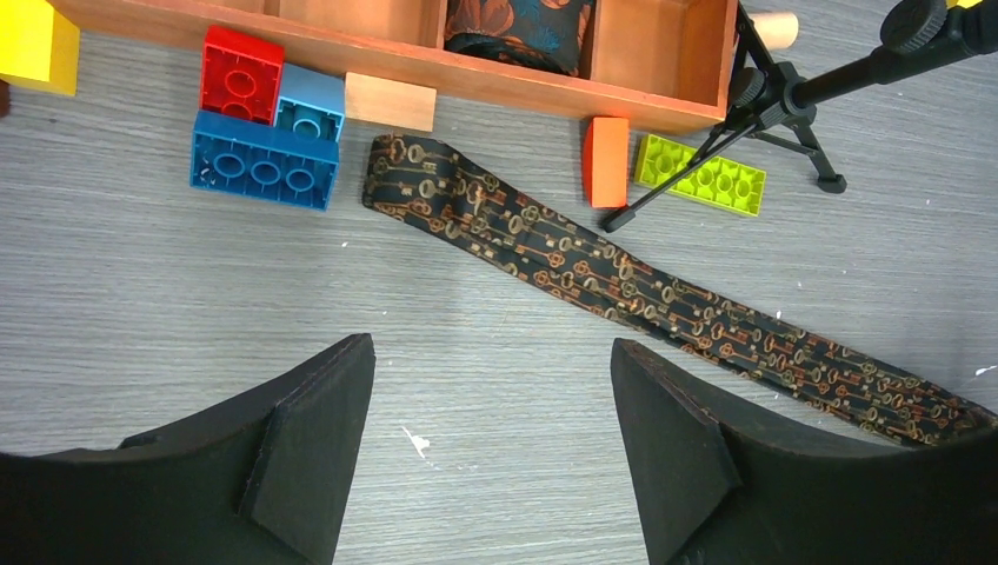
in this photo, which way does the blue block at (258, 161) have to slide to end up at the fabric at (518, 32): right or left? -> right
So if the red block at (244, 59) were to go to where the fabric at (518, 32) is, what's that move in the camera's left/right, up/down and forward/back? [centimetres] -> right: 12.4cm, up: 1.5cm and forward: 0.7cm
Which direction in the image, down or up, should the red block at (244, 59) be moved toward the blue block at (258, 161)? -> down
